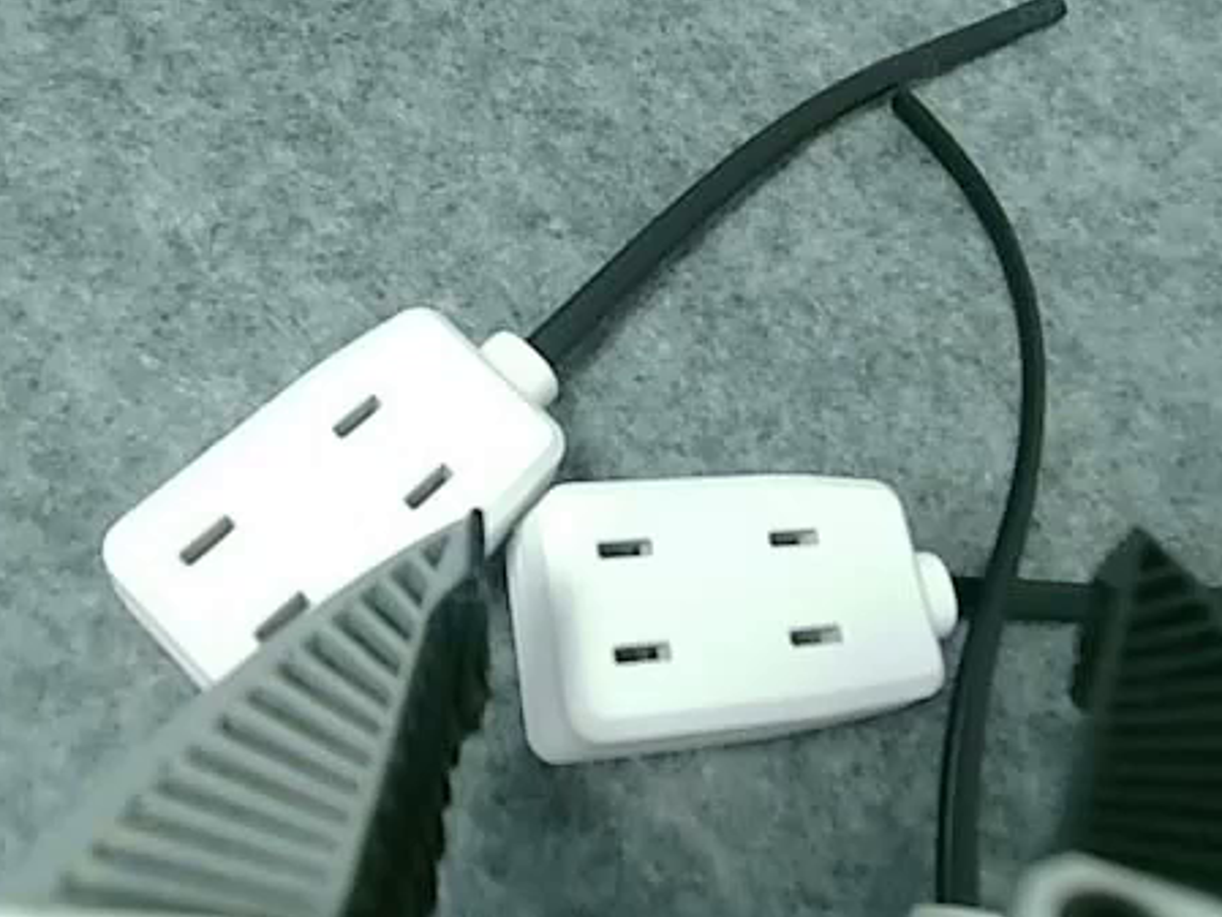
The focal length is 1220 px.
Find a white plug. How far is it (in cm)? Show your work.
Pixel: (689, 610)
Edges: (719, 479), (748, 738)
Apparent span = √((748 − 719)² + (738 − 479)²) = 261 px
Actual span ≈ 3.0 cm
Depth = focal length × actual span ÷ apparent span = 1220 × 3.0 ÷ 261 = 14.0 cm
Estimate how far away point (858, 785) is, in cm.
15.8
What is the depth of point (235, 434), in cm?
14.1
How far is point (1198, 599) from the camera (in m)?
0.105
